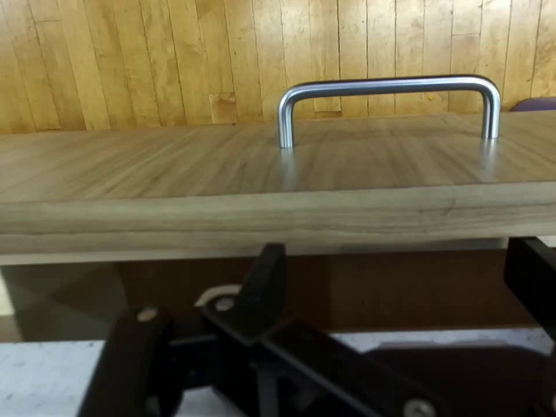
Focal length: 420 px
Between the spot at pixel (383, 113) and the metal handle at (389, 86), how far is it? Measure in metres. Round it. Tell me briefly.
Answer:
My estimate is 0.74 m.
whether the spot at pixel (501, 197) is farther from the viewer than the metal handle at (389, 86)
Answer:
Nope.
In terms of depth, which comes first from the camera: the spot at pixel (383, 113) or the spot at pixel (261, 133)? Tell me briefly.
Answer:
The spot at pixel (261, 133) is nearer the lens.
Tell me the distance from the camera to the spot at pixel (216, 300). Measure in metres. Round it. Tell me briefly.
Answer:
Depth: 0.12 m.
